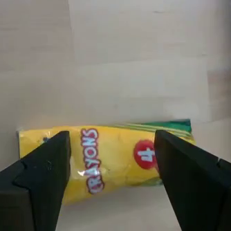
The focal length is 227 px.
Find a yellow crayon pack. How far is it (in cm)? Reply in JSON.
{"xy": [107, 163], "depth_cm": 11.3}
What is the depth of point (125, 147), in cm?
11.7
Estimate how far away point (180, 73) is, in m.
0.147
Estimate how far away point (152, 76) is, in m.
0.141
